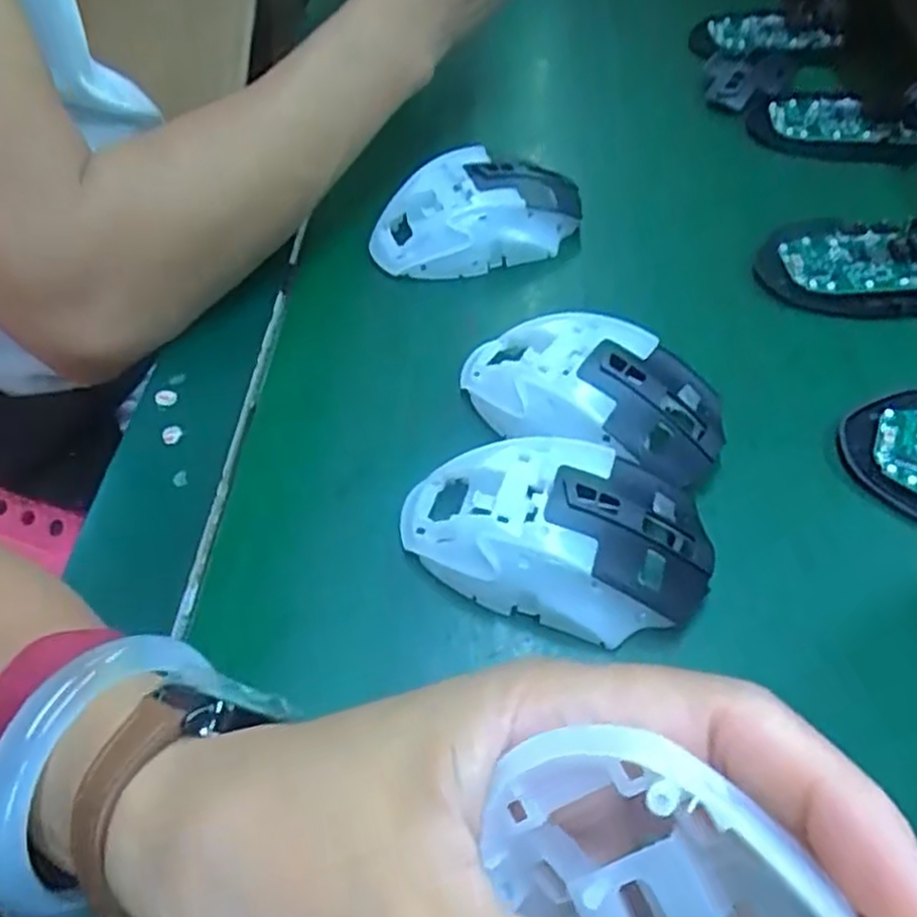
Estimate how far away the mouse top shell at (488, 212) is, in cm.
40.5
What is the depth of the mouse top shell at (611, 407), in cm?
32.4
